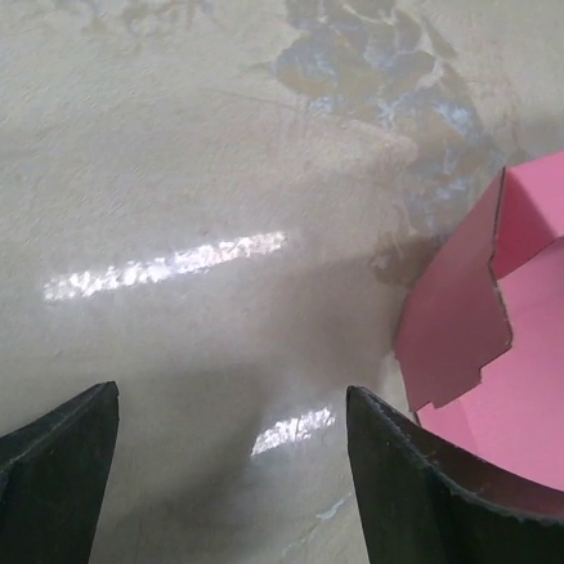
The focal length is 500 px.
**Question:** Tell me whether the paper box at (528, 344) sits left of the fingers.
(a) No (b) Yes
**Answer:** (a)

